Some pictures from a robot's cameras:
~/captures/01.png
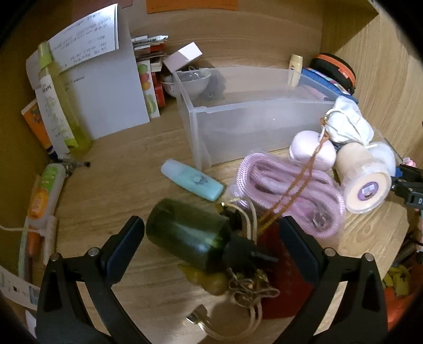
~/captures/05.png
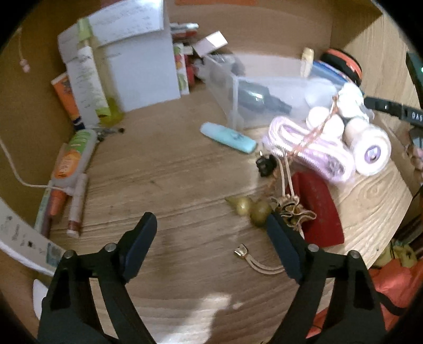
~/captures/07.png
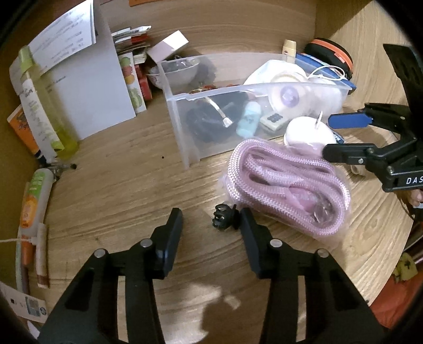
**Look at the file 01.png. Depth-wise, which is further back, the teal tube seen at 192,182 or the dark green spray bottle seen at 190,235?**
That would be the teal tube.

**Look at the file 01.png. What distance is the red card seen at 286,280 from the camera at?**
0.087 m or so.

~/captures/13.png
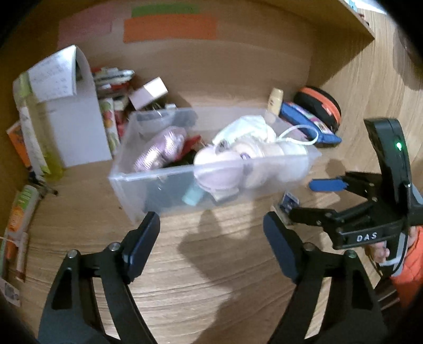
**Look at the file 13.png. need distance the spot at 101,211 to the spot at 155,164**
Around 0.107 m, point to point.

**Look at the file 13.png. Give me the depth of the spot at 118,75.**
Depth: 0.221 m.

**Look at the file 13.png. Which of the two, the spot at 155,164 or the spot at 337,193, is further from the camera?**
The spot at 337,193 is farther.

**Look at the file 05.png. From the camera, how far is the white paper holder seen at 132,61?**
Approximately 0.213 m.

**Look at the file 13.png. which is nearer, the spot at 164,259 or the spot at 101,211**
The nearer one is the spot at 164,259.

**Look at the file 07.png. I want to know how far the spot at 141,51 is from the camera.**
It's about 0.192 m away.

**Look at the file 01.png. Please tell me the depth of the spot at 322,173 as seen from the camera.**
Roughly 0.143 m from the viewpoint.

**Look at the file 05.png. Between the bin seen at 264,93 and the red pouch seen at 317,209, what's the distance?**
It comes to 0.140 m.

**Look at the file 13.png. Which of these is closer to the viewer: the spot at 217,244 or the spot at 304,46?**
The spot at 217,244.

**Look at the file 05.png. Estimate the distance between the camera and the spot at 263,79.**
It's 0.154 m away.

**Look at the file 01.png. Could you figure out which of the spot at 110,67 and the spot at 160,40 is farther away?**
My answer is the spot at 160,40.

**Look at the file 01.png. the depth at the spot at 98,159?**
I'd say 0.209 m.

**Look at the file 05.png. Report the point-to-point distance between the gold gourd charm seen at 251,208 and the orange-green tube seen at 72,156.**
Roughly 0.235 m.

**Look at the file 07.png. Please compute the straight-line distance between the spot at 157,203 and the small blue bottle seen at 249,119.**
I get 0.115 m.

